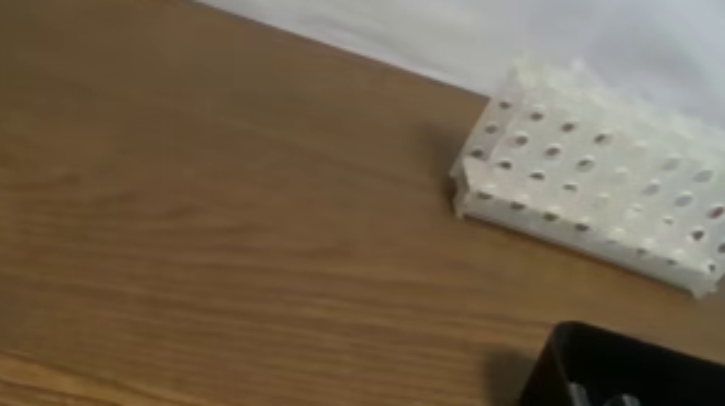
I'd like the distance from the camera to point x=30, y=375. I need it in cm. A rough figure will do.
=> about 28 centimeters
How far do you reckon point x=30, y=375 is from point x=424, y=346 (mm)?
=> about 188 millimeters
